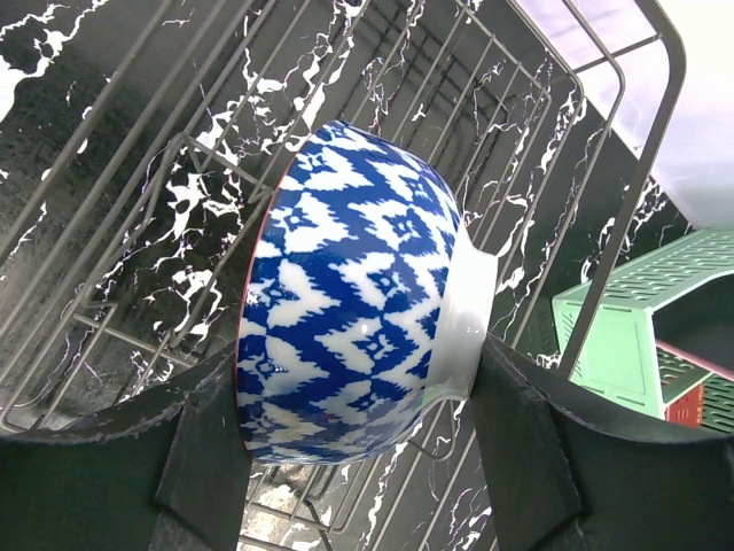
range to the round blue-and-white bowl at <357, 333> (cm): 10.5
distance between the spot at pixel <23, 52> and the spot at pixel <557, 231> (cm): 39.6
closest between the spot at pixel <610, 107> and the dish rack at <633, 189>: dish rack at <633, 189>
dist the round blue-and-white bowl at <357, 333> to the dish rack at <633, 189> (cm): 25.9
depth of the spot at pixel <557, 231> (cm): 40.6
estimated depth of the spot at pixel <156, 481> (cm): 6.9
